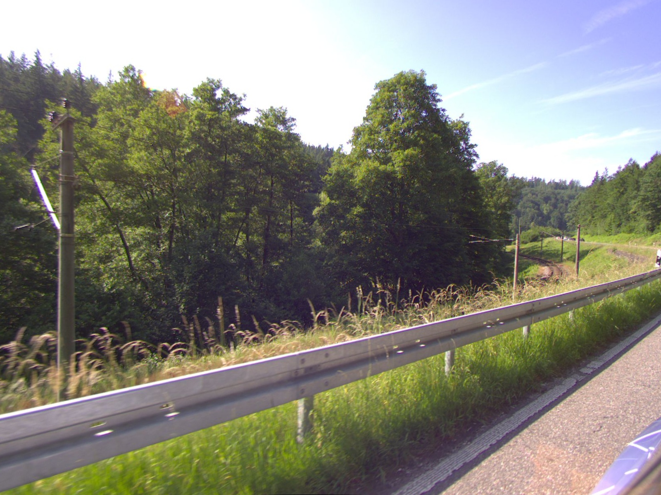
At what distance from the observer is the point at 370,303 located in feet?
130

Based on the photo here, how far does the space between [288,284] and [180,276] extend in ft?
29.1

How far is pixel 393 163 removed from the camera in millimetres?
44790

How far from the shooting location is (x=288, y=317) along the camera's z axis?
32.0 m

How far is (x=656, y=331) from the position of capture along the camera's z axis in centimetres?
752

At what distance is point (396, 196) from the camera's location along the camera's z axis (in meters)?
41.7

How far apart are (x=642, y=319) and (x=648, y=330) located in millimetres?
863

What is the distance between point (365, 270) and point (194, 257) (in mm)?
19086

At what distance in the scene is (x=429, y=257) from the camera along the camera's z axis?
4634 cm

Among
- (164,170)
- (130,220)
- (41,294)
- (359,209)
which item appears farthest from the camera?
(359,209)

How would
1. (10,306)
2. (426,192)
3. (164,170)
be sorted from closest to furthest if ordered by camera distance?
(10,306) < (164,170) < (426,192)

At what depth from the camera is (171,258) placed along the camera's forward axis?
29.0 m

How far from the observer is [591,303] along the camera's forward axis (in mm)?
7412

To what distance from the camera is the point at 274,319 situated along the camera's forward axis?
2988 cm

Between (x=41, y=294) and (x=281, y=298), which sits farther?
(x=281, y=298)

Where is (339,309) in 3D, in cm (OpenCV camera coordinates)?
(76, 515, 3519)

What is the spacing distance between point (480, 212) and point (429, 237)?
53.8 feet

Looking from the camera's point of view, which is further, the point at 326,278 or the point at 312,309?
the point at 326,278

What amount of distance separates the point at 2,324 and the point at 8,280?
9.24 feet

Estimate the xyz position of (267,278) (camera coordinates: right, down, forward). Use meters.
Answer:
(-5.40, 2.60, 35.27)

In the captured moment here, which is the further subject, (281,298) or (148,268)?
(148,268)

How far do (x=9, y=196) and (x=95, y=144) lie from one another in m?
10.7

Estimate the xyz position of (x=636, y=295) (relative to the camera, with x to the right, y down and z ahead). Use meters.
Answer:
(6.83, 1.04, 9.47)
